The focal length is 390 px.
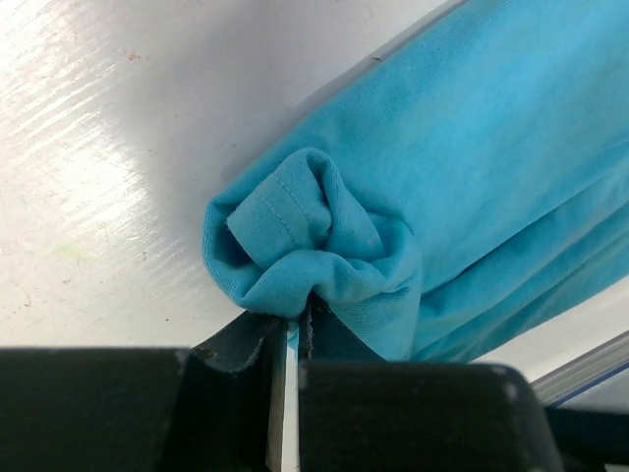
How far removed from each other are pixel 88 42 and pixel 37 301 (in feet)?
0.286

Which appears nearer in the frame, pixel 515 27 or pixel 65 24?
pixel 65 24

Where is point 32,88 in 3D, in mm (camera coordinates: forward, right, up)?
(89, -66, 35)

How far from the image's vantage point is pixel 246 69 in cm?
10.0

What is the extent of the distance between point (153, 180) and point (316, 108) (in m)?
0.052

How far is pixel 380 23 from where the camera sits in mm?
103

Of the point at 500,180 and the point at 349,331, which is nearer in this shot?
the point at 349,331

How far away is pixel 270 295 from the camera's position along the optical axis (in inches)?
4.44

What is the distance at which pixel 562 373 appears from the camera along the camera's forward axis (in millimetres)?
331

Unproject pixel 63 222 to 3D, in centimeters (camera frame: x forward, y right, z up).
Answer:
(11.2, -7.4, 0.5)

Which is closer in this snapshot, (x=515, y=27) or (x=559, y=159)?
(x=515, y=27)

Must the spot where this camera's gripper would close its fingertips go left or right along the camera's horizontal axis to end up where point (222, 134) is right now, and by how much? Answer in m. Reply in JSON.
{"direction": "left", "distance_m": 0.020}

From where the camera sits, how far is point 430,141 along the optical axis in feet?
0.418

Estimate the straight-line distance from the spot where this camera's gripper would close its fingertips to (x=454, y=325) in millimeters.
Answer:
96

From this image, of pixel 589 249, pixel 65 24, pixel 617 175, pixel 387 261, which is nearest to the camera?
pixel 65 24

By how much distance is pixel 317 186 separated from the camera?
116 mm

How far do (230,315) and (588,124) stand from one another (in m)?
0.157

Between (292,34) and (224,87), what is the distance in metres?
0.022

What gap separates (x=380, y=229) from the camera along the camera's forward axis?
0.456ft

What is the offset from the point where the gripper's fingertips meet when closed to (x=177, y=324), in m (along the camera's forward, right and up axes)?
(0.005, -0.049, -0.017)

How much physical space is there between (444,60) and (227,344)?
0.098m

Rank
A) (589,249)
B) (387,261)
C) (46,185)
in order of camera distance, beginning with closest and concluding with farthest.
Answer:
(46,185), (387,261), (589,249)

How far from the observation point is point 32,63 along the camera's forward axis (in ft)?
0.283

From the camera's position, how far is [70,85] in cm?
9.1

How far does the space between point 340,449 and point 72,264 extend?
4.82 inches

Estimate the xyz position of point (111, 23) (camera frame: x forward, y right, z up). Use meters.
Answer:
(0.086, -0.046, 0.049)

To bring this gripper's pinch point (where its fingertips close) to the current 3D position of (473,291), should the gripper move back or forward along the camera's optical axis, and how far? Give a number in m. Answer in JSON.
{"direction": "forward", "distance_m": 0.032}
